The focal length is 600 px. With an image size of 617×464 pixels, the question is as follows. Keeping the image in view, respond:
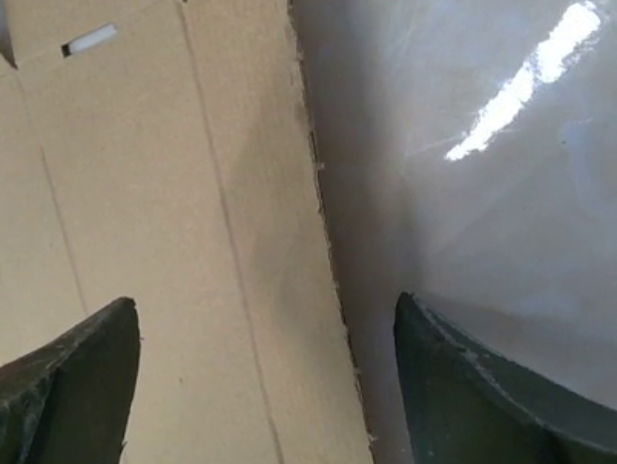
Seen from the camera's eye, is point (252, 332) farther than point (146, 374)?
No

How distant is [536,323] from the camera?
0.444 ft

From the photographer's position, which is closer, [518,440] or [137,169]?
[518,440]

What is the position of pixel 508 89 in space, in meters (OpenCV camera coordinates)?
(0.041, -0.029, 0.125)

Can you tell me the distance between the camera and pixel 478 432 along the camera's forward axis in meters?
0.092

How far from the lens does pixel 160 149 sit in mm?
189

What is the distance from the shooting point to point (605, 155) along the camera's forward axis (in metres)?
0.119

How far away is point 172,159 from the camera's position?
18.7 cm

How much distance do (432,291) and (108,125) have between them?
0.122 metres

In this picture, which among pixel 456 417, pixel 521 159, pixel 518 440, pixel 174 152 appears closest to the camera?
pixel 518 440

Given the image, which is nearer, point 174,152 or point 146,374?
point 174,152

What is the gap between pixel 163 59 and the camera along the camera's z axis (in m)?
0.178

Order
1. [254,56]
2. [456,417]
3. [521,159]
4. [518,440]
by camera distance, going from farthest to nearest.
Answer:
1. [254,56]
2. [521,159]
3. [456,417]
4. [518,440]

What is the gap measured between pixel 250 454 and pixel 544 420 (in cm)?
14.2

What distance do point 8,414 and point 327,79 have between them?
0.104 metres

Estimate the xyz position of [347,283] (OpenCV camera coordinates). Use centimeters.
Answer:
(1.0, 1.4, 16.2)

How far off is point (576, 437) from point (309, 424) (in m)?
0.121

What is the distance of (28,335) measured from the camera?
10.68 inches

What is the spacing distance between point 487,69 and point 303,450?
0.126 meters

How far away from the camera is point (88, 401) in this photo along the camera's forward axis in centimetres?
10.5

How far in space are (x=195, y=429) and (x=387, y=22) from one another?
0.155 meters

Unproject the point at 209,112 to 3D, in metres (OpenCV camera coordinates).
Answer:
(-0.029, -0.034, 0.173)

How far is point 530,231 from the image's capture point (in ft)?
0.429
